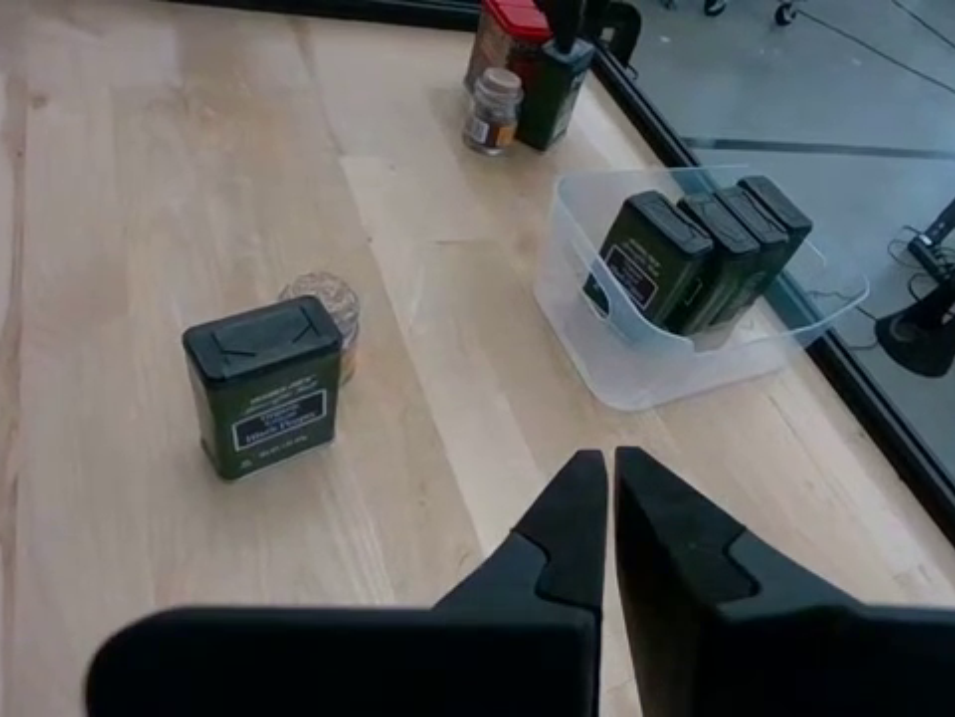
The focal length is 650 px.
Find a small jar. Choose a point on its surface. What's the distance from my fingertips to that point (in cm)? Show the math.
Where the fingertips would meet: pixel (607, 470), depth ≈ 10.9 cm
Small jar: pixel (498, 88), depth ≈ 50.4 cm
Ahead = object depth − fingertip depth = 50.4 − 10.9 = 39.5 cm
Right of the fingertips ≈ -4.7 cm
Down from the fingertips ≈ -23.2 cm
Straight-line distance = √(ahead² + right² + down²) = √(39.5² + (-4.7)² + (-23.2)²) = 46.0 cm
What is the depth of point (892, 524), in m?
0.42
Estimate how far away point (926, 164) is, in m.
3.08
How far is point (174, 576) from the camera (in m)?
0.27
